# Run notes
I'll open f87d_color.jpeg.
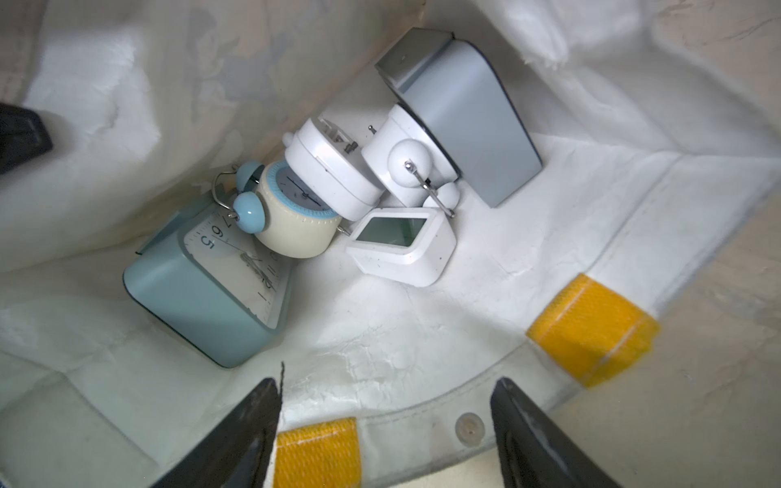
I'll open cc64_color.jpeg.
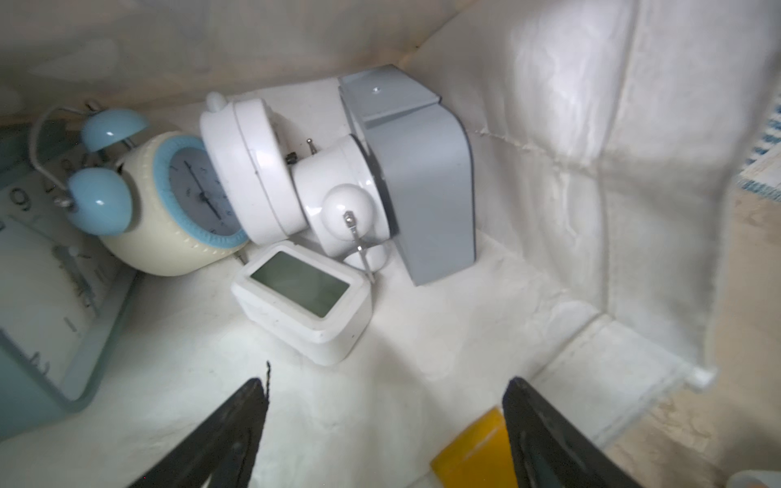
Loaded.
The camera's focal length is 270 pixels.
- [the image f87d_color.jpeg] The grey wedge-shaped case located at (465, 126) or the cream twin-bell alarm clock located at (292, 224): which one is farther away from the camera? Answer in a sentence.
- Comparing the cream twin-bell alarm clock located at (292, 224) and the grey wedge-shaped case located at (465, 126), the more distant object is the cream twin-bell alarm clock.
